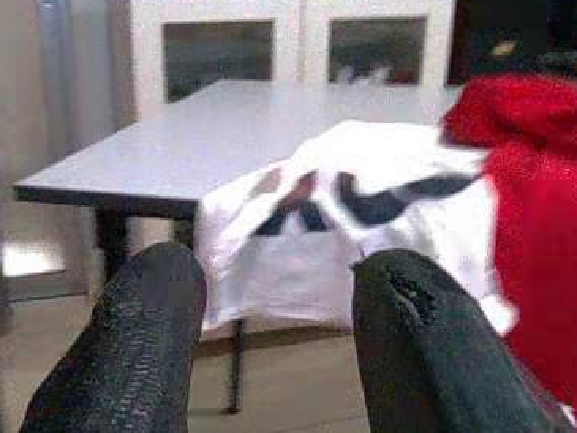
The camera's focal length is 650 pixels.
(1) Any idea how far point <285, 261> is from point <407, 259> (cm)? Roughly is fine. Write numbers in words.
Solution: forty-four centimetres
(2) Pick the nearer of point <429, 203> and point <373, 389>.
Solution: point <373, 389>
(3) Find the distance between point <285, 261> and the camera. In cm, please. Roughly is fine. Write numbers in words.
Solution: fifty-two centimetres
